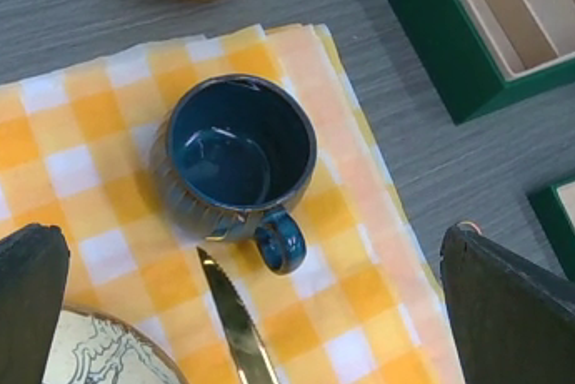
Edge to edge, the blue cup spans 77 millimetres.
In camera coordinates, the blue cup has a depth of 386 millimetres.
